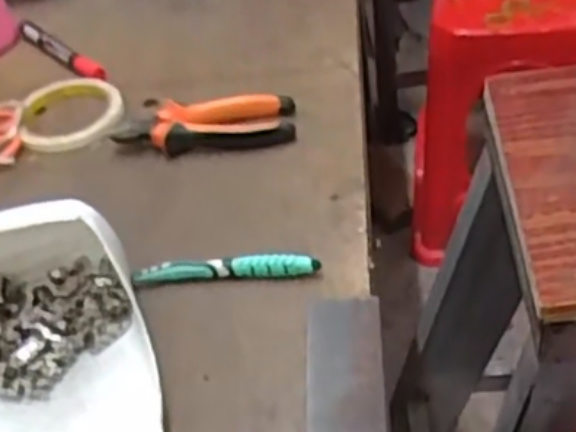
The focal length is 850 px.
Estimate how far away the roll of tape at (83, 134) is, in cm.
75.8
